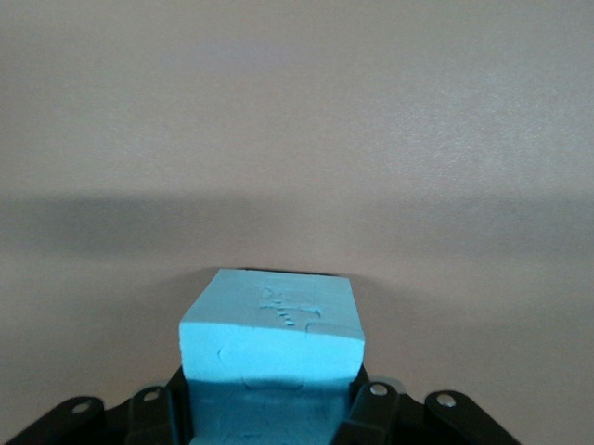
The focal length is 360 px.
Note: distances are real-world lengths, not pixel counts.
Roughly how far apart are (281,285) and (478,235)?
101 millimetres

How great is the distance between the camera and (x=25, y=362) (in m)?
0.192

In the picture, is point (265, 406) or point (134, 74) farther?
point (134, 74)

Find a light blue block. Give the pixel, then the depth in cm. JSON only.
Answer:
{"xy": [269, 339], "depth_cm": 11.5}

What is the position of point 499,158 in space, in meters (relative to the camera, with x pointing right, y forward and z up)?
(0.097, 0.172, 0.032)

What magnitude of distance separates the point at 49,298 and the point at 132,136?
96 millimetres

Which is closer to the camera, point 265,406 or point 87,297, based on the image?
point 265,406

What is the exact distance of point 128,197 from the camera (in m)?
0.179

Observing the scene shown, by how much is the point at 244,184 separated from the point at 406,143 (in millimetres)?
81

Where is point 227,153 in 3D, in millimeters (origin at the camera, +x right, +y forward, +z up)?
(-35, 175, 34)

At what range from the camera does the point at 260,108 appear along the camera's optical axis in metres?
0.172

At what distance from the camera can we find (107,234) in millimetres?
182

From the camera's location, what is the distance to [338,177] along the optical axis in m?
0.175

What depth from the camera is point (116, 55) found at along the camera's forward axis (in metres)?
0.170

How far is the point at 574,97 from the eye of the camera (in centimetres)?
16.8

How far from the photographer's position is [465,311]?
183 mm

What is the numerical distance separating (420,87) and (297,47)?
61mm
